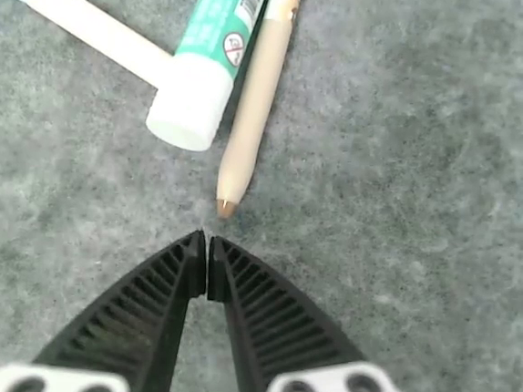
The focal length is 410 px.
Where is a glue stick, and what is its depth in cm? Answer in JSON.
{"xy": [191, 98], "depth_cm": 11.5}
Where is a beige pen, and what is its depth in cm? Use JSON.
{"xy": [238, 161], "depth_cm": 13.3}
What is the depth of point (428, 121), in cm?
14.0
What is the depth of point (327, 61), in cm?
14.3
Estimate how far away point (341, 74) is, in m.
0.142
